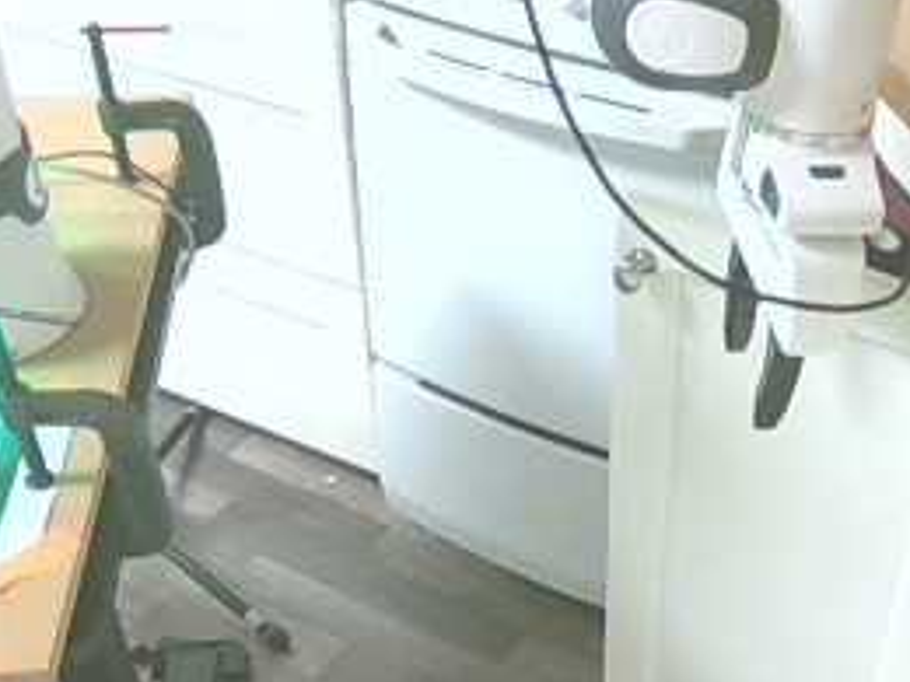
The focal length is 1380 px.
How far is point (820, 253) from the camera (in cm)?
80.3
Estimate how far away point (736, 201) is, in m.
0.932
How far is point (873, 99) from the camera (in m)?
0.820
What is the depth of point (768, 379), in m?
0.904
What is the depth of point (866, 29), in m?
0.774
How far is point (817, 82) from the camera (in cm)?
79.2
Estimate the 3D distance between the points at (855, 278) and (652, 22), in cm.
18.9
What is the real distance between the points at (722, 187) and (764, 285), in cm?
12.0
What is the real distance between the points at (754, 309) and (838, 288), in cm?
17.2
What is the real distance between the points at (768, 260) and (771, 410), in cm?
11.6
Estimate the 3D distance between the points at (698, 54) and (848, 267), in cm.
15.2
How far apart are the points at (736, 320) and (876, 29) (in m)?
0.267
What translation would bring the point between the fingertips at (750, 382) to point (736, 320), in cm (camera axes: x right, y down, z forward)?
-0.9, -4.5, 1.1
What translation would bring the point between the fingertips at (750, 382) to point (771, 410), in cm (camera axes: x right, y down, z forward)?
1.1, 1.8, -4.2
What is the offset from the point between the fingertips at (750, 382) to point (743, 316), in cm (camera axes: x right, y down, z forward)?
-0.4, -4.7, 1.1
